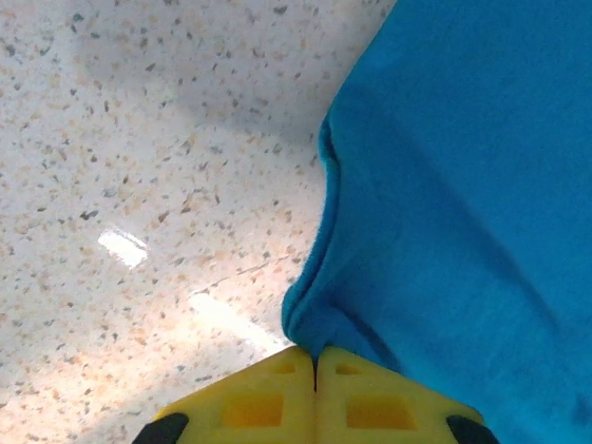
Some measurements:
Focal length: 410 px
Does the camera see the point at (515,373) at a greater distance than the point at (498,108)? yes
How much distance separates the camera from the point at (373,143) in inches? 5.7
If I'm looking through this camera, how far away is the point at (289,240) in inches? 6.1
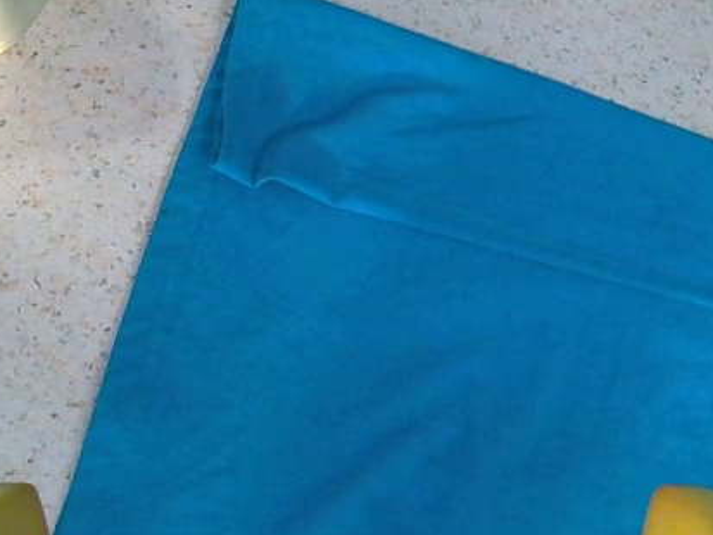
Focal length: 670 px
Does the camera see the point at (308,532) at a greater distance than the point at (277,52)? no
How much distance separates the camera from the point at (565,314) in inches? 13.4
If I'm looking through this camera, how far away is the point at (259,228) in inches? 12.1
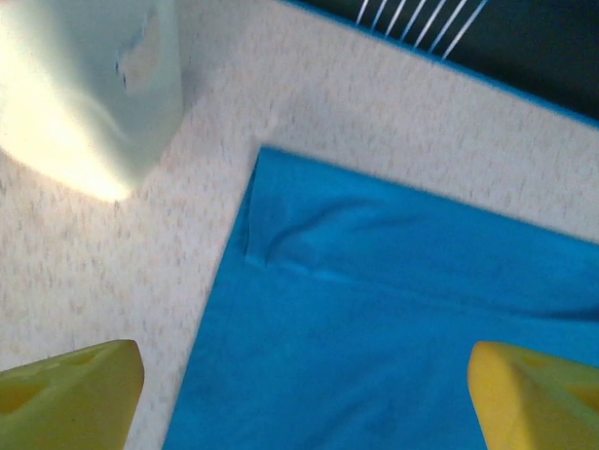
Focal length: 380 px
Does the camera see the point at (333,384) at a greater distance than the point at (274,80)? no
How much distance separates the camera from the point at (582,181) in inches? 16.4
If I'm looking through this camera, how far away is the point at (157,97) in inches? 10.6
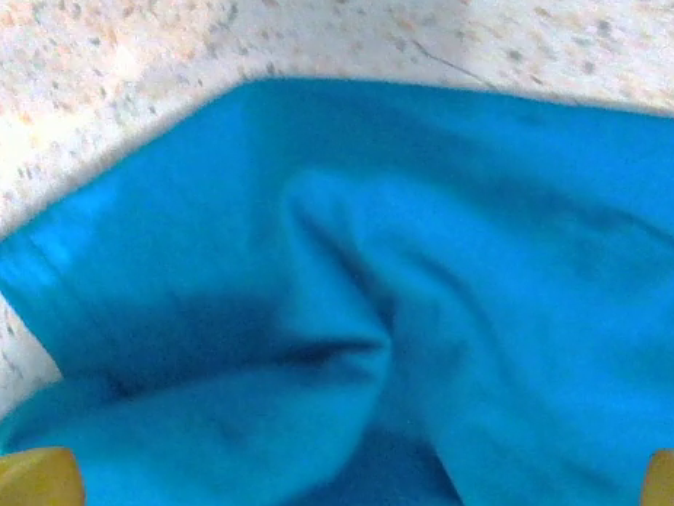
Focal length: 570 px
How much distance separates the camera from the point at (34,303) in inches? 7.2
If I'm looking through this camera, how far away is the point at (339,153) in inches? 6.7
